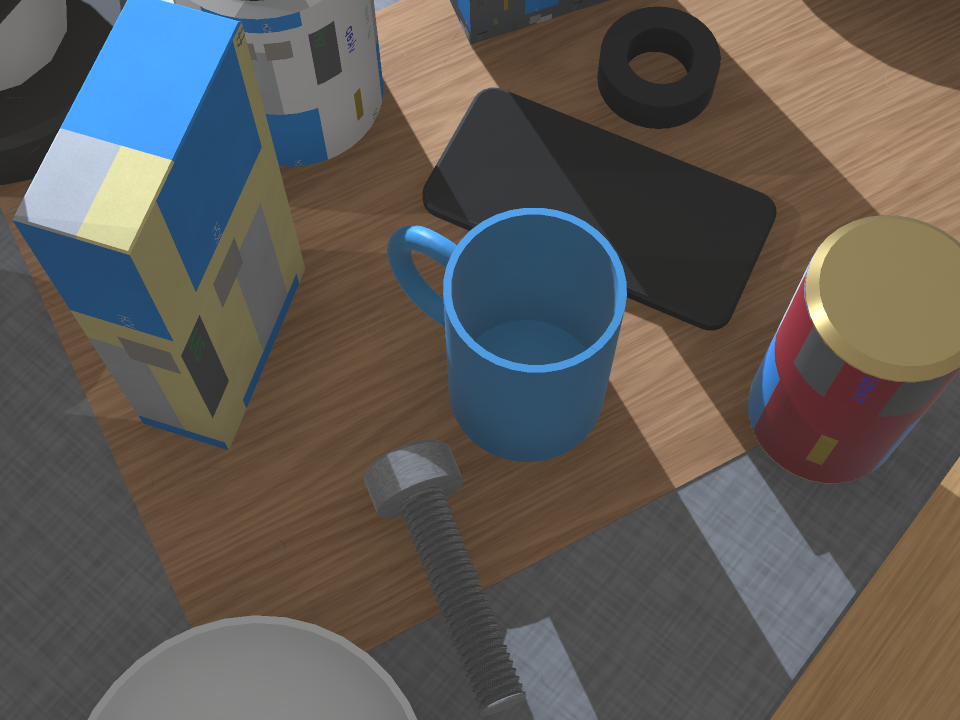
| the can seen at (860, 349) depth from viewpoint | 47.4 cm |
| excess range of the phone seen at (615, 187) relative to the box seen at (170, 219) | 18.5 cm |
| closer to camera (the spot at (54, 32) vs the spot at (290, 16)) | the spot at (290, 16) |
